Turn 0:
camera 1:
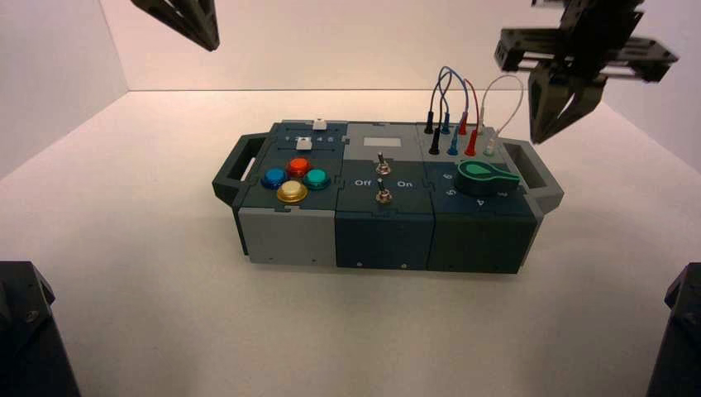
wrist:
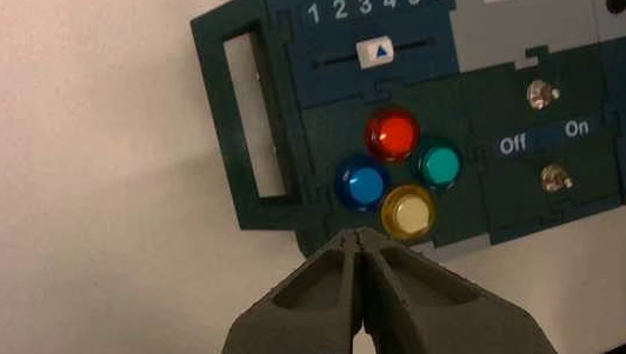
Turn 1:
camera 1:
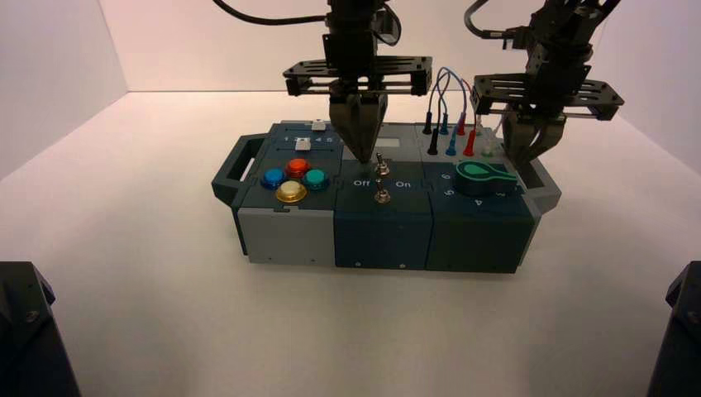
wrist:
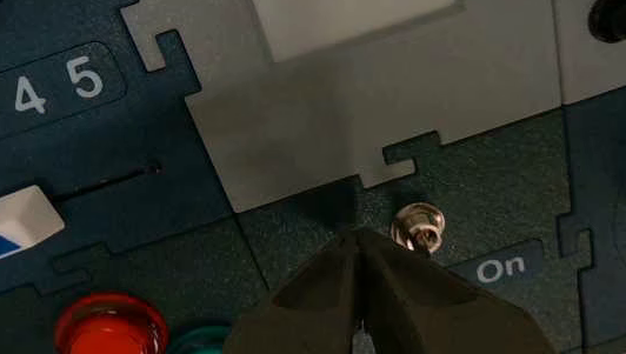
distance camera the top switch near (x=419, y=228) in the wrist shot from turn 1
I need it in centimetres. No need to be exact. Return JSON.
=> {"estimate_cm": 15}
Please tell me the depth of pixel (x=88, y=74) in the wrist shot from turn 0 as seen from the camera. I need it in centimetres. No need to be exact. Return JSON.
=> {"estimate_cm": 34}
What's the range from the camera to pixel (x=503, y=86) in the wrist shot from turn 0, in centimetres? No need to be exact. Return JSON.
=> {"estimate_cm": 31}
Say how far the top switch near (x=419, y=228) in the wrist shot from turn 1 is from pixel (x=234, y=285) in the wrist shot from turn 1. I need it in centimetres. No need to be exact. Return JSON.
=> {"estimate_cm": 6}
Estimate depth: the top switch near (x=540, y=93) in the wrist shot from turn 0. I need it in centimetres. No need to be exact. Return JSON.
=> {"estimate_cm": 31}
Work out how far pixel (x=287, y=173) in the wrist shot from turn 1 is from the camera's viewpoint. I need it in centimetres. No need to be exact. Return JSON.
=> {"estimate_cm": 14}
